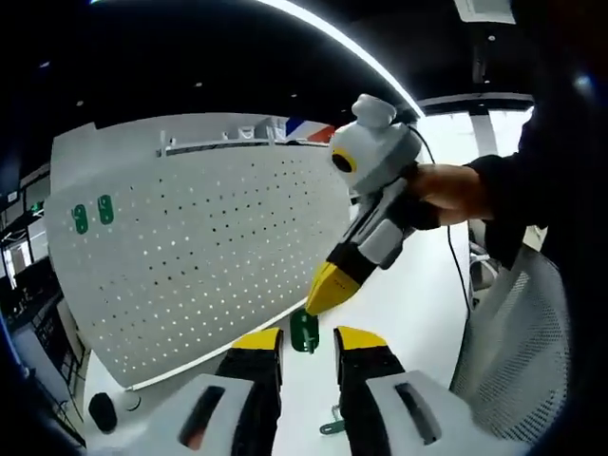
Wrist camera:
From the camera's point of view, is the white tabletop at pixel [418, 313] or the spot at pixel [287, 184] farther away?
spot at pixel [287, 184]
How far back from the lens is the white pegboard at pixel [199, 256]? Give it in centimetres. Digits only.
30.3
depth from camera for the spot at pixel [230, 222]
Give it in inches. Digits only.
13.4
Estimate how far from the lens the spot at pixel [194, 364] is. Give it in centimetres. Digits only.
28.0
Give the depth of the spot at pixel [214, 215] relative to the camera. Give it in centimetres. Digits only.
31.8
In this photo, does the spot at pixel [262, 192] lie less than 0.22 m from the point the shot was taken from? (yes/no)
no
